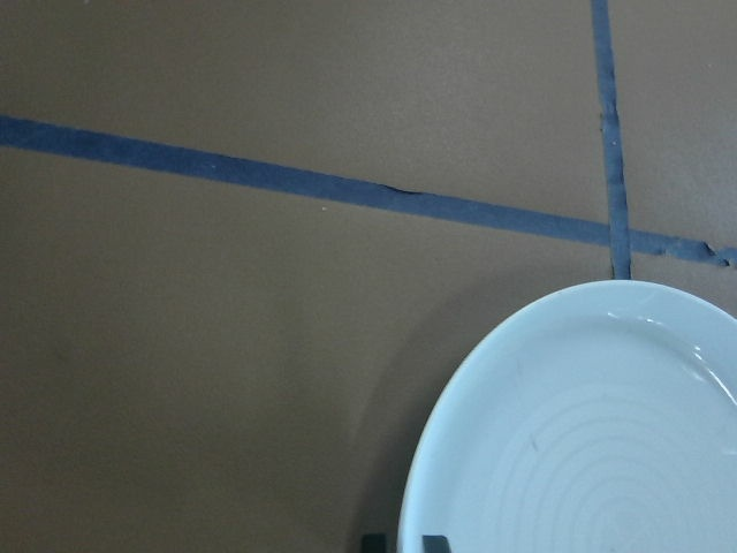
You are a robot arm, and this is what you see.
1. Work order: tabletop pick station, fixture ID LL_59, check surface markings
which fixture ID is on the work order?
The fixture ID is LL_59.
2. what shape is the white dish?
Round, with a raised rim
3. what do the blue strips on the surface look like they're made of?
Adhesive tape, probably paper masking tape
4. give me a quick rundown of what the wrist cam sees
A glossy white plate sits at the lower right on a plain brown surface, partly cut off by the frame. Two strips of blue tape cross near the upper right, with some torn or lifted edges. Two small dark tips, likely the gripper's, show at the bottom edge.
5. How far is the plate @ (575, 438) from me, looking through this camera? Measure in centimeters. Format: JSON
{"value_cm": 19.2}
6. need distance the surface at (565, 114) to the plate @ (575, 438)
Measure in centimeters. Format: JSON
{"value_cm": 13.4}
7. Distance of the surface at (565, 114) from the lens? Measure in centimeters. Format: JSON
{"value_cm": 23.1}
